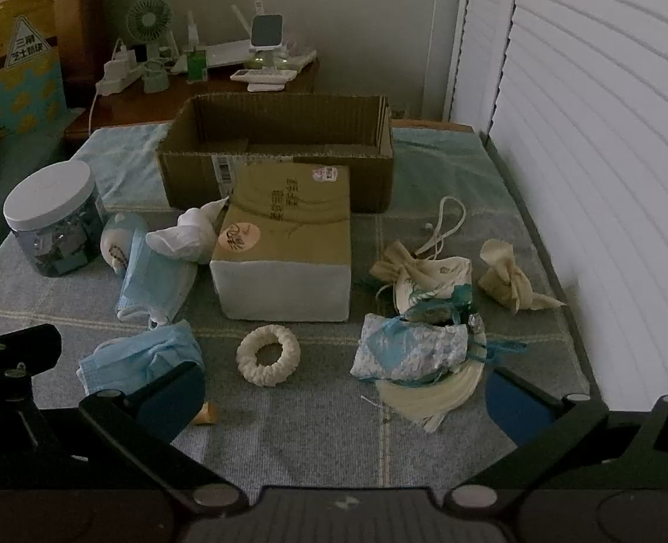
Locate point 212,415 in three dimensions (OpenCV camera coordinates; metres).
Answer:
(-0.076, 0.090, 0.255)

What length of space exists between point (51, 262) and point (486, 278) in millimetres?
381

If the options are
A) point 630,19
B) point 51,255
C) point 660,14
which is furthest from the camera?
point 51,255

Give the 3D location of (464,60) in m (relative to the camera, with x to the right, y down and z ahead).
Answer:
(0.285, -0.467, 0.858)

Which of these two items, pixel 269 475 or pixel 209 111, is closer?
pixel 269 475

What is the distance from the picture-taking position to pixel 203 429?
0.833ft

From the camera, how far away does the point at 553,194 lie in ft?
1.250

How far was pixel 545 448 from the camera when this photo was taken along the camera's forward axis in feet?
0.211

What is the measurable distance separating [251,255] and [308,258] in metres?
0.038

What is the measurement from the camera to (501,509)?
51mm

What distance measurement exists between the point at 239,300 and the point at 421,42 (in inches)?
35.95

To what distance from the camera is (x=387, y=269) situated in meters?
0.326

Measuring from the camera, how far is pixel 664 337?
0.211 m

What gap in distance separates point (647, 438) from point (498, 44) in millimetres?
586

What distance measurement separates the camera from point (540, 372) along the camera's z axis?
0.934 feet

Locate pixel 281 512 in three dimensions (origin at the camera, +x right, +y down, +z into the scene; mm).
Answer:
(-7, 31, 51)

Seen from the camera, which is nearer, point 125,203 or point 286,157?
point 286,157

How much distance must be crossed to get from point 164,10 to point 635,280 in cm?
91.3

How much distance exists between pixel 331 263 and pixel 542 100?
30.4cm

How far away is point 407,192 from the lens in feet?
1.450

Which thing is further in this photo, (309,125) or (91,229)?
(309,125)

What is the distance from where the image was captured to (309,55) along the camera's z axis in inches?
35.94

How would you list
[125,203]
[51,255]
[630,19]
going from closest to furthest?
[630,19]
[51,255]
[125,203]
